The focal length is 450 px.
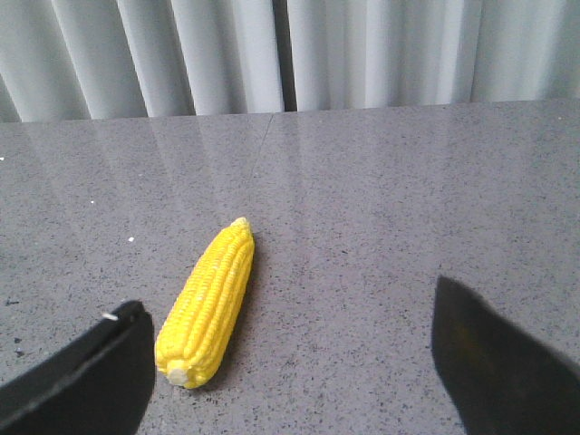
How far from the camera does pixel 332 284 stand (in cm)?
40.6

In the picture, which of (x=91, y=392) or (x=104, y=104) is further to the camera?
(x=104, y=104)

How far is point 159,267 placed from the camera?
44.7 cm

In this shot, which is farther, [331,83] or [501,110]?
[331,83]

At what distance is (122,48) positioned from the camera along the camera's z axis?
759 mm

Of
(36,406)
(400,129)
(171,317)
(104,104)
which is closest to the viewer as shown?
(36,406)

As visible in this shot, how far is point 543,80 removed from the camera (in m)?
0.682

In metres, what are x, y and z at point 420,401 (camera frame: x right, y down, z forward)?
(0.090, 0.133, 0.306)

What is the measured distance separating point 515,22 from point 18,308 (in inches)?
28.42

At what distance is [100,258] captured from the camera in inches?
18.37

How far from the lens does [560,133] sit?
0.597 meters

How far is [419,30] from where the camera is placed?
68.0 centimetres

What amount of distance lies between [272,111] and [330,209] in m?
0.319

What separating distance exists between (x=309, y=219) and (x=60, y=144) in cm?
46.8

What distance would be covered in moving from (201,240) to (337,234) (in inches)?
5.71

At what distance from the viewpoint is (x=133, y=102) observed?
809 mm

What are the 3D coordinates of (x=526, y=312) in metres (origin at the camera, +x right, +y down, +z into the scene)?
(0.192, 0.084, 0.360)
